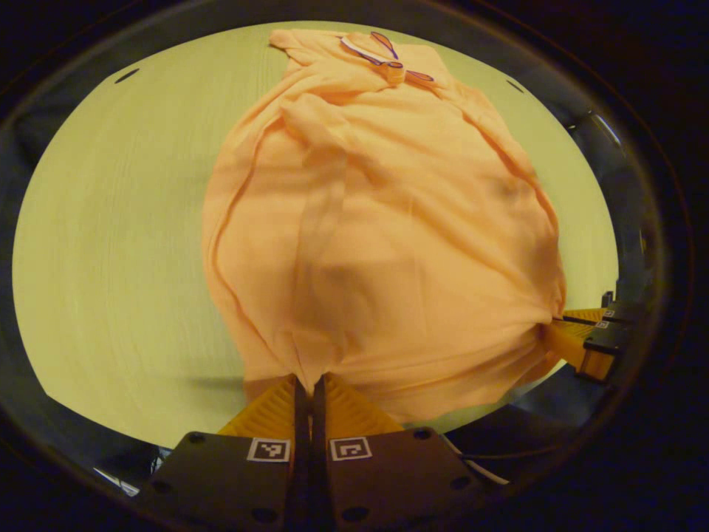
| the orange shirt at <382, 222> distance from lens | 15.0cm |
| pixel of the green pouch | Not in view |
| real distance the spot at pixel <319, 326> to the spot at pixel <349, 151> | 13.1cm |
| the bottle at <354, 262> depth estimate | No bottle in this image |
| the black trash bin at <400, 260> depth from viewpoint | Can't see any black trash bin |
